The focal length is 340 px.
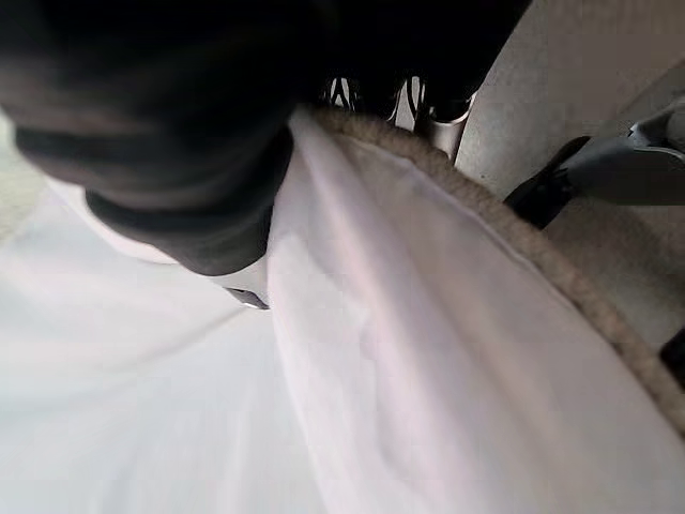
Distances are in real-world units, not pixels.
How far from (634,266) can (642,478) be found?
2.128 feet

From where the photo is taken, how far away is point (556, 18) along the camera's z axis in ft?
1.816

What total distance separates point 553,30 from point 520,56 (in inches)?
2.44

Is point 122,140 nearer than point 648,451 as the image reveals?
Yes

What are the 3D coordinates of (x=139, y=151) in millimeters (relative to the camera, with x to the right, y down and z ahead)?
(-35, -23, 63)

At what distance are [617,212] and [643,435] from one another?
0.639 metres

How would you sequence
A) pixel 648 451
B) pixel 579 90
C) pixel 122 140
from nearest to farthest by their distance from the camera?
pixel 122 140, pixel 648 451, pixel 579 90

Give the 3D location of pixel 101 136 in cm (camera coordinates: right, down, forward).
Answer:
(-4.0, -2.5, 6.1)

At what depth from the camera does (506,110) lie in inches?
22.90

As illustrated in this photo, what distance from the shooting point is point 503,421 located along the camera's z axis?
0.300 ft

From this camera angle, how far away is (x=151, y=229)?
0.273 feet

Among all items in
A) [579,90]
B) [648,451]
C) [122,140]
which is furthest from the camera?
[579,90]

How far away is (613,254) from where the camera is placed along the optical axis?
569mm

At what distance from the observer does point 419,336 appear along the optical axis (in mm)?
93

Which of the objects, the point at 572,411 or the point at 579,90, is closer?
the point at 572,411

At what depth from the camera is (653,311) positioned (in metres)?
0.558

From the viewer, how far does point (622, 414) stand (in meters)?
0.087

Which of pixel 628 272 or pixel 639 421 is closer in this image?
pixel 639 421

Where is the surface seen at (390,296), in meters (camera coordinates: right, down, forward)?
(0.017, 0.006, 0.092)

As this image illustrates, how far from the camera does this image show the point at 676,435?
0.082m

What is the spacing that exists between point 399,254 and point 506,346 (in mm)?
40

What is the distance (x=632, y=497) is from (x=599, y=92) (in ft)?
2.247

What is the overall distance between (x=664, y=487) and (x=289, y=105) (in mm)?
129
